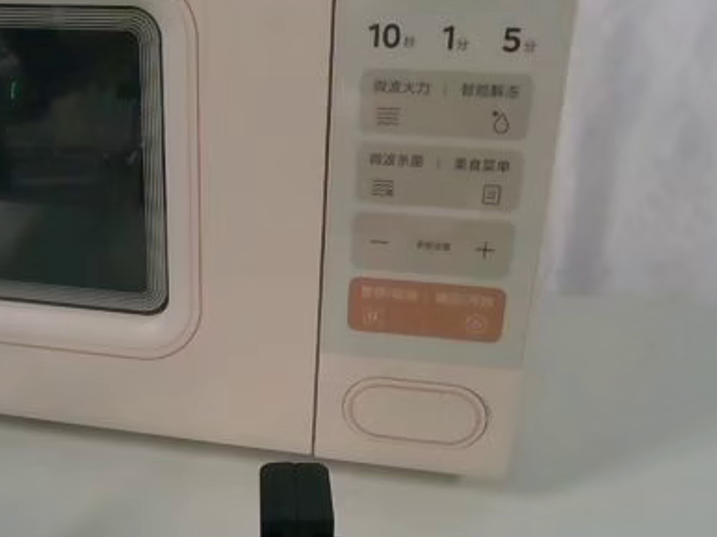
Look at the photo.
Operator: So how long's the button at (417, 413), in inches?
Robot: 2.3 in or so.
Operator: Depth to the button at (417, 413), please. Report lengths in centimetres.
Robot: Roughly 29.5 cm.
